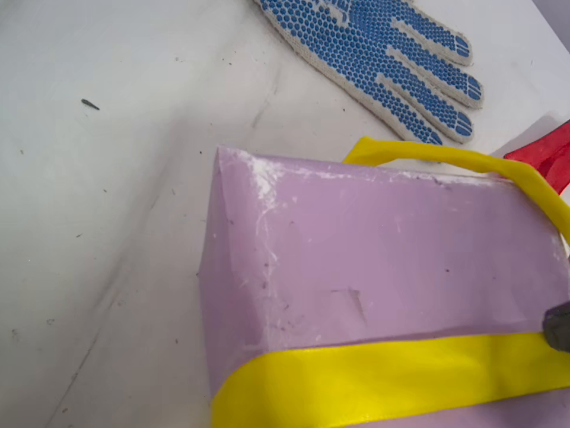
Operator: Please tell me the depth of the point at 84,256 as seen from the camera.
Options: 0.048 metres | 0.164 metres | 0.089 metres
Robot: 0.164 metres
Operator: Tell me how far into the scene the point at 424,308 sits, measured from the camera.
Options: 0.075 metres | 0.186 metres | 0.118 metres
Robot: 0.118 metres
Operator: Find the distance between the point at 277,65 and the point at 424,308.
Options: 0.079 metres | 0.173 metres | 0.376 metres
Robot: 0.173 metres
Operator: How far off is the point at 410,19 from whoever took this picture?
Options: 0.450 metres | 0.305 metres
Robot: 0.305 metres
